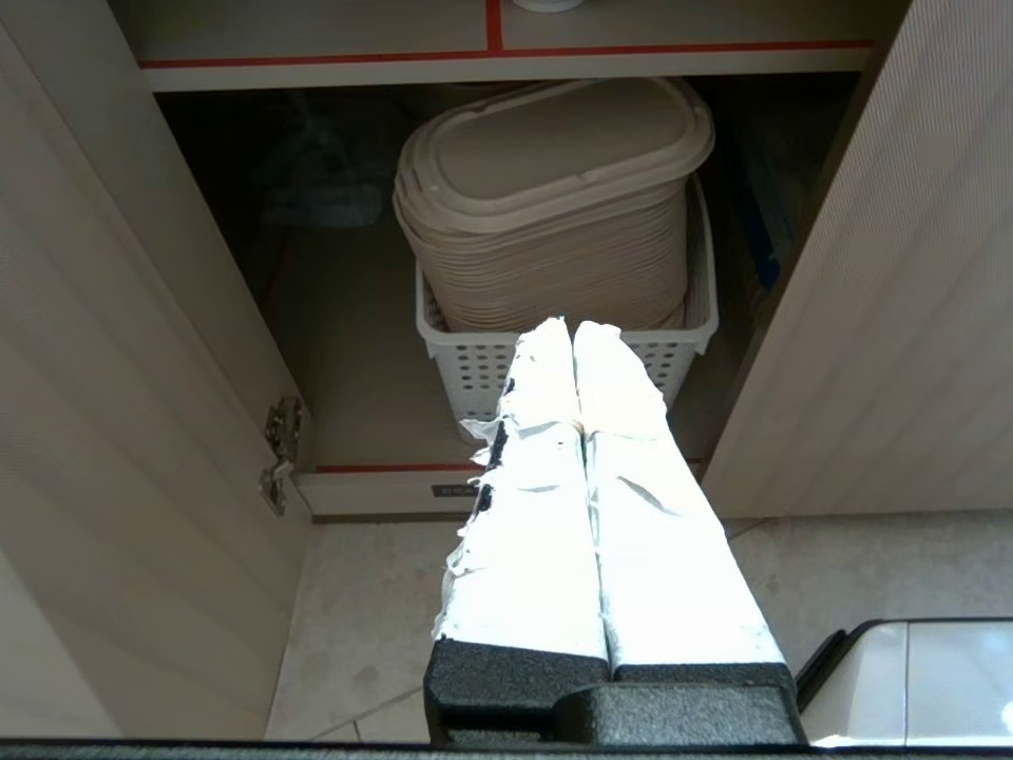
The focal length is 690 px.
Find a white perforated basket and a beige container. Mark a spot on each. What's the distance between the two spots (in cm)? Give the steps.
White perforated basket: at (473, 355), depth ≈ 60.7 cm
Beige container: at (542, 172), depth ≈ 50.6 cm
Difference across the image ≈ 14.2 cm
Depth difference = 60.7 − 50.6 = 10.1 cm
Distance = √(difference across the image² + depth difference²) = √(14.2² + 10.1²) = 17.4 cm
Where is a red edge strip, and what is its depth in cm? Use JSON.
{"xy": [815, 43], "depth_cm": 42.8}
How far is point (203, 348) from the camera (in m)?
0.50
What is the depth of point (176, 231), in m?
0.47
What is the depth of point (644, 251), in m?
0.57
